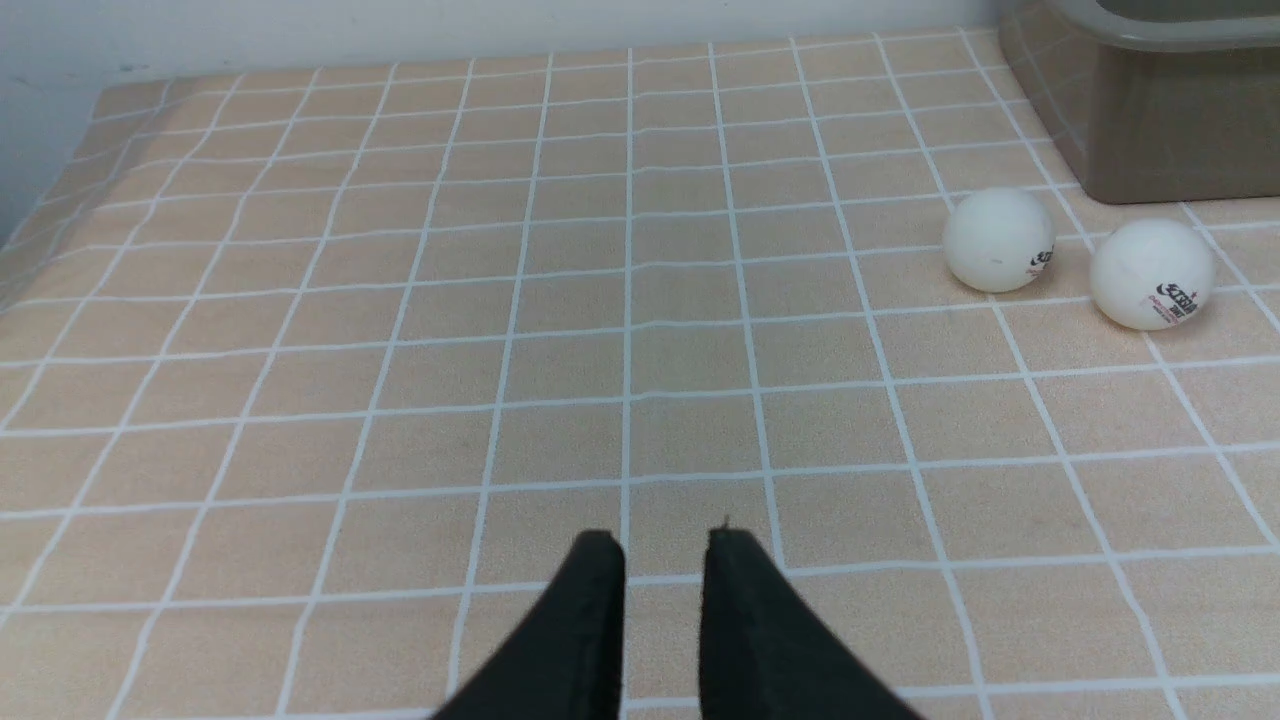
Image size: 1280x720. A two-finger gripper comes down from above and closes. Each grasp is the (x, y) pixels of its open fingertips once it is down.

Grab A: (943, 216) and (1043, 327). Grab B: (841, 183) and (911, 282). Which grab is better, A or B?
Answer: A

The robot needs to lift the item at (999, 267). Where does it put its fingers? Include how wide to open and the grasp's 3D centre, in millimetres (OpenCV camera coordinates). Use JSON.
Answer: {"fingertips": [[934, 238], [1050, 298]], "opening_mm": 54, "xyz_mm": [136, -41, 356]}

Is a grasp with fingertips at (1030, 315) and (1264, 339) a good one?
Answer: Yes

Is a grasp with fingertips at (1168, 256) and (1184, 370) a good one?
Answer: Yes

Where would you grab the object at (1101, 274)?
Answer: [[1041, 301], [1242, 312]]

